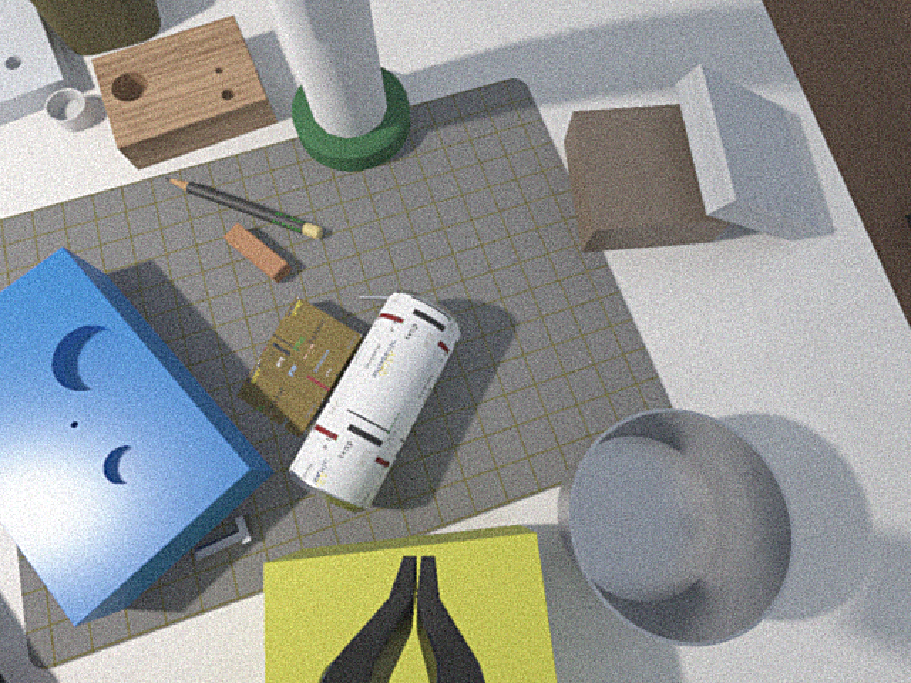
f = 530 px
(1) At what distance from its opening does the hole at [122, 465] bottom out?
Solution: 0.006m
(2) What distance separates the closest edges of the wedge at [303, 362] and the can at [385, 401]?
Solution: 0.007m
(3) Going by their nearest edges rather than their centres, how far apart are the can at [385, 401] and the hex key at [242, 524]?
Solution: 0.042m
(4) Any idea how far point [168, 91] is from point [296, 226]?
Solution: 0.144m
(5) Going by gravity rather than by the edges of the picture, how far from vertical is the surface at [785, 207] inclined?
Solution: 60°
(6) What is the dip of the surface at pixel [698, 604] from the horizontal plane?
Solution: 84°
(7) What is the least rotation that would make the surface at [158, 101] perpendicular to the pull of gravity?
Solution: 0°
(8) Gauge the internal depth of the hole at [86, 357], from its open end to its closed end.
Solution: 0.011m
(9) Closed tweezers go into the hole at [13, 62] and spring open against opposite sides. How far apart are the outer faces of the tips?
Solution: 0.013m
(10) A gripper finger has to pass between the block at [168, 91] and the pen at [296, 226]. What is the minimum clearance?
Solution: 0.019m
